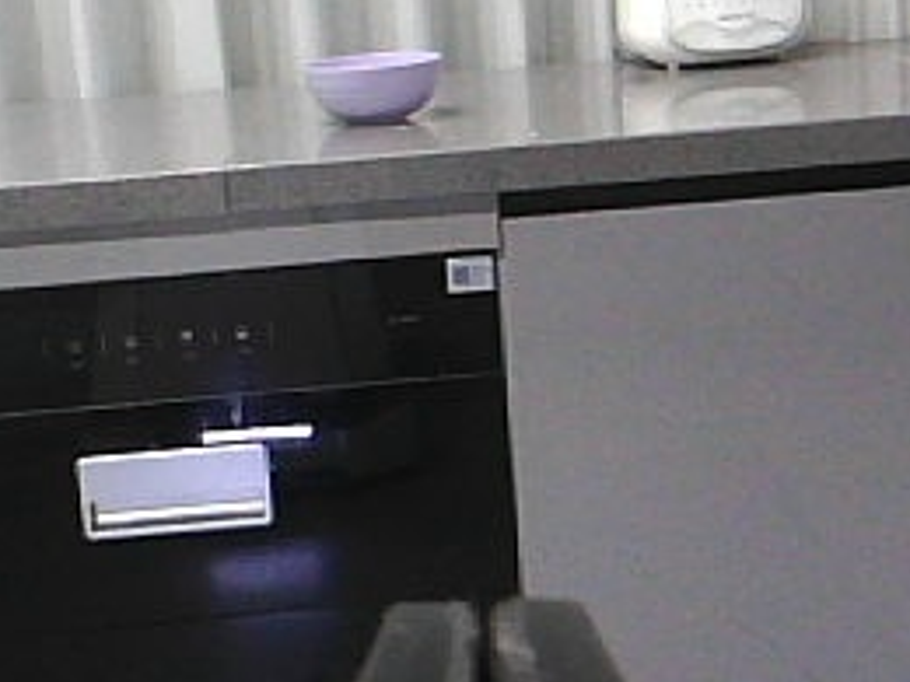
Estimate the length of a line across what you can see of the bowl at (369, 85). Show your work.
Real size ≈ 11.4 cm
Endpoints: (309, 85), (432, 85)
Size in pixels = 432 - 309 = 123 px
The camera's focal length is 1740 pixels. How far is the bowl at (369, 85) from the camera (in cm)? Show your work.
Distance from the camera = focal length · real size / size in pixels = 1740 · 11.4 / 123 = 161.3 cm
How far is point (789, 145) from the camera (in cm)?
145.7
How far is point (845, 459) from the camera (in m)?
1.537
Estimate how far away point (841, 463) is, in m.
1.538
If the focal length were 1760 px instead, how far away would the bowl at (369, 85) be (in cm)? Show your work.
Distance from the camera = focal length · real size / size in pixels = 1760 · 11.4 / 123 = 163.1 cm
